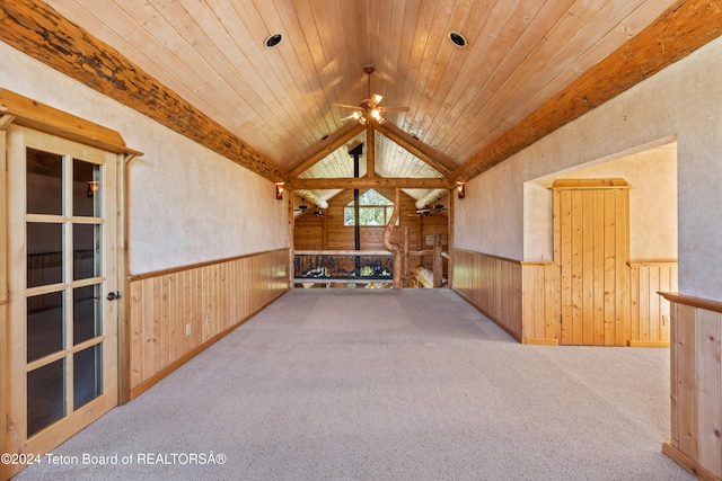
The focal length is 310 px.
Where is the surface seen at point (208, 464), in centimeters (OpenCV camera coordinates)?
(-88, 129, 177)

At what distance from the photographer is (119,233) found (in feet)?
7.69

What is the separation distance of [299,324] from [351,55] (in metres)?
3.70

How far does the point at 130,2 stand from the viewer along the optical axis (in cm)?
195

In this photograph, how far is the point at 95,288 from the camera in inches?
87.7

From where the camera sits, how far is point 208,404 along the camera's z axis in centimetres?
237

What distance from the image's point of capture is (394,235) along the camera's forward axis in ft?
41.1

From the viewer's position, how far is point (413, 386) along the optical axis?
263cm

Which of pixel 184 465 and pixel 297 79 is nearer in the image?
pixel 184 465

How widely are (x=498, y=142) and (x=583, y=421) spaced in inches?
134

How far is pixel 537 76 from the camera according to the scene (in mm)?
2834

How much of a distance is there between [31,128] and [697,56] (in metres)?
3.76

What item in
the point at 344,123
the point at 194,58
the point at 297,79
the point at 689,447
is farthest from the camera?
the point at 344,123

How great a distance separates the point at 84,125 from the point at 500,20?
3.13 m

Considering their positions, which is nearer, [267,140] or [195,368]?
[195,368]

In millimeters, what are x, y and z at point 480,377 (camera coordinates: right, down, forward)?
(1078, 1247, 2803)

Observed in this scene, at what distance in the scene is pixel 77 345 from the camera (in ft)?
6.81

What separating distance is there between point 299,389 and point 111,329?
1498 mm

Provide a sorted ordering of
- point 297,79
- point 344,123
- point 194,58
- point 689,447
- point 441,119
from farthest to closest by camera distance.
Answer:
point 344,123, point 441,119, point 297,79, point 194,58, point 689,447

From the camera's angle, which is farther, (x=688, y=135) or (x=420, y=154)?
(x=420, y=154)

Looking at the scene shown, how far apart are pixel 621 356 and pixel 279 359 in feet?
11.8

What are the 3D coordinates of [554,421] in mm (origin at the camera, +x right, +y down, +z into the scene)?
(1345, 1262, 2150)

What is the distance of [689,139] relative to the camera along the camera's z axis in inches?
69.1
